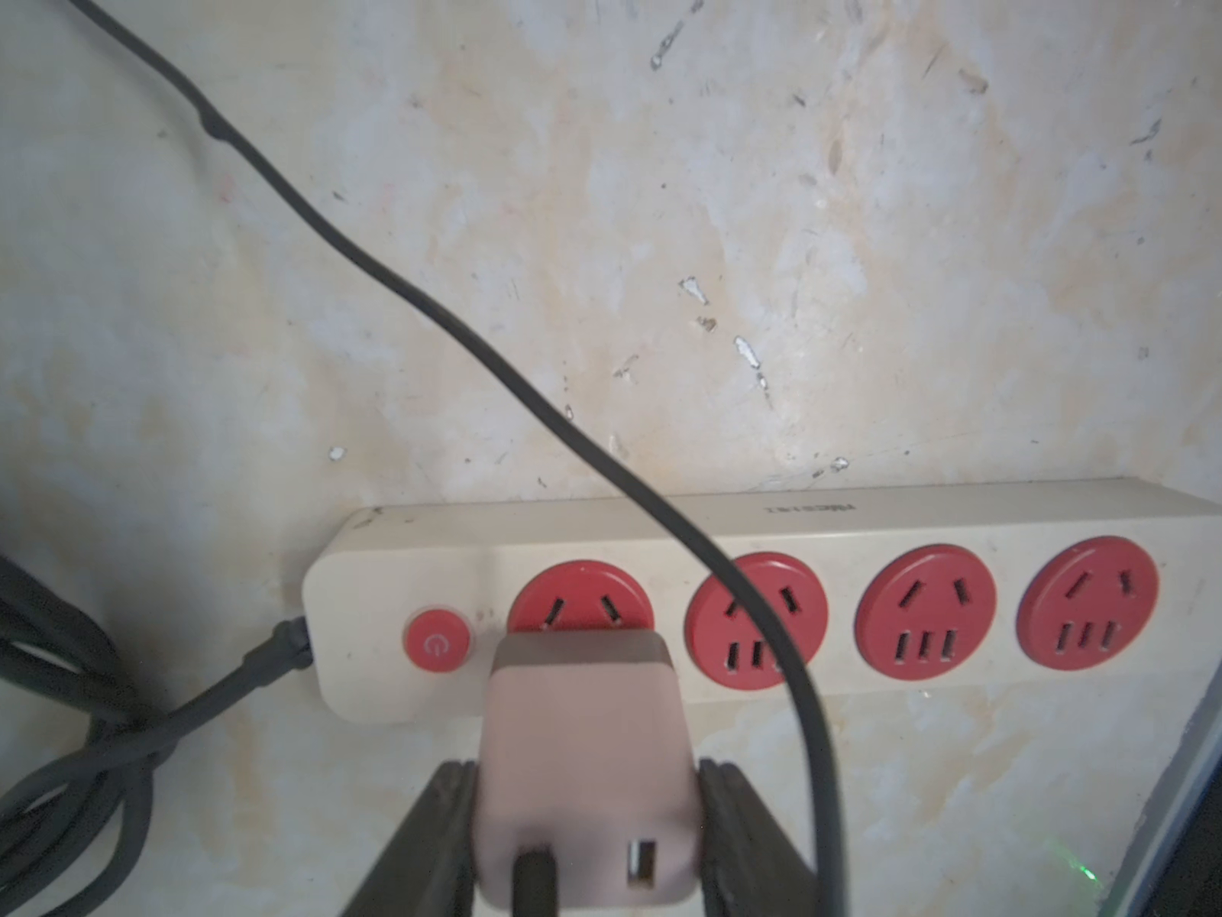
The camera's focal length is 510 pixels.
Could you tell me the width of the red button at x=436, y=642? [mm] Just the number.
15
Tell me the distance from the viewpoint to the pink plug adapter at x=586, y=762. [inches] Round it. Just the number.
3
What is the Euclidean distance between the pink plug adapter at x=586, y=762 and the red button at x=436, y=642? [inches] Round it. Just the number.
2
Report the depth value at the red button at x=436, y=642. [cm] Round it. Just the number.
12
